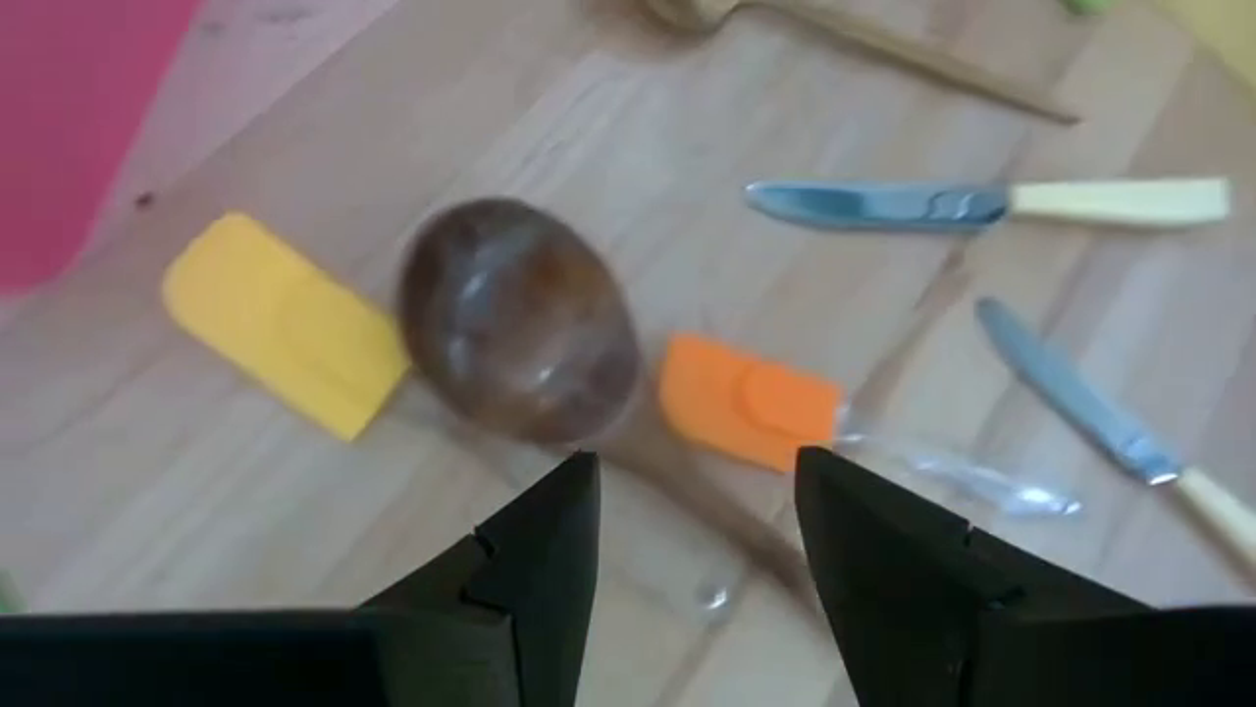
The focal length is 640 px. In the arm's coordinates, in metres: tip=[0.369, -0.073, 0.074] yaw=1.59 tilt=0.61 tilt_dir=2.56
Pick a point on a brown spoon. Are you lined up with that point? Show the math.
Brown spoon: pixel (521, 315)
Spot straight below the gripper: (565, 464)
Gap right in the image ≈ -0.019 m
Gap up in the image ≈ 0.037 m
Image right, in the arm's axes = (cos(yaw), sin(yaw)) = (cos(1.59), sin(1.59)) = (-0.019, 1.000)
Image up, in the arm's axes = (-sin(yaw), cos(yaw)) = (-1.000, -0.019)
Move = gap right × image right + gap up × image up = -0.019 × (-0.019, 1.000) + 0.037 × (-1.000, -0.019) = (-0.037, -0.020) m
Goal = tip + move = (0.369, -0.073) + (-0.037, -0.020) = (0.332, -0.093) m
Distance to move = √((-0.037)² + (-0.020)²) = 0.042 m
Lined up (within 0.02 m)? 0.042 ≥ 0.02, so no
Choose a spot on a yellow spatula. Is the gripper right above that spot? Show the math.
Yellow spatula: pixel (285, 325)
Spot straight below the gripper: (565, 464)
Gap right in the image ≈ -0.076 m
Gap up in the image ≈ 0.036 m
Image right, in the arm's axes = (cos(yaw), sin(yaw)) = (cos(1.59), sin(1.59)) = (-0.019, 1.000)
Image up, in the arm's axes = (-sin(yaw), cos(yaw)) = (-1.000, -0.019)
Move = gap right × image right + gap up × image up = -0.076 × (-0.019, 1.000) + 0.036 × (-1.000, -0.019) = (-0.035, -0.077) m
Goal = tip + move = (0.369, -0.073) + (-0.035, -0.077) = (0.334, -0.150) m
Distance to move = √((-0.035)² + (-0.077)²) = 0.085 m
Lined up (within 0.02 m)? 0.085 ≥ 0.02, so no
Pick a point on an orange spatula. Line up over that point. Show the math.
Orange spatula: pixel (746, 393)
Spot straight below the gripper: (565, 464)
Gap right in the image ≈ 0.054 m
Gap up in the image ≈ 0.021 m
Image right, in the arm's axes = (cos(yaw), sin(yaw)) = (cos(1.59), sin(1.59)) = (-0.019, 1.000)
Image up, in the arm's axes = (-sin(yaw), cos(yaw)) = (-1.000, -0.019)
Move = gap right × image right + gap up × image up = 0.054 × (-0.019, 1.000) + 0.021 × (-1.000, -0.019) = (-0.022, 0.054) m
Goal = tip + move = (0.369, -0.073) + (-0.022, 0.054) = (0.347, -0.019) m
Distance to move = √((-0.022)² + 0.054²) = 0.058 m
Lined up already (within 0.02 m)? 0.058 ≥ 0.02, so no
